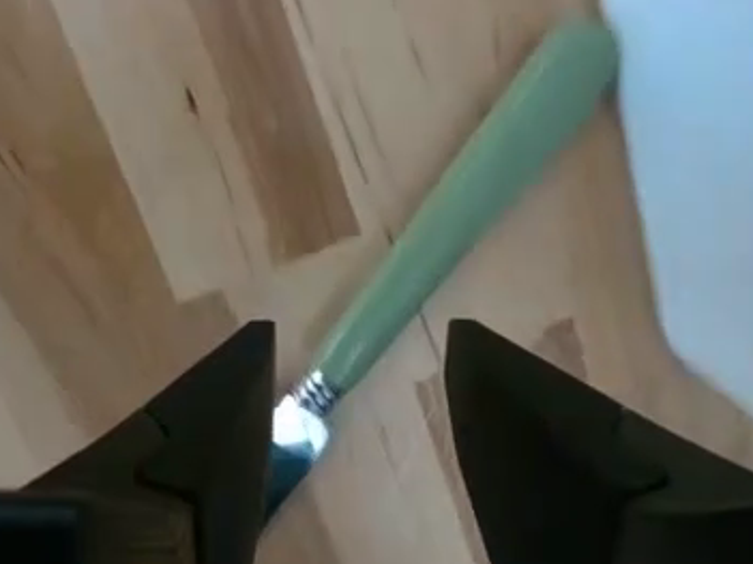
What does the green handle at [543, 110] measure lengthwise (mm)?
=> 100
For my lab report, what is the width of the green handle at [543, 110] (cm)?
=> 1.5
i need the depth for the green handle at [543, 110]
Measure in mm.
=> 155
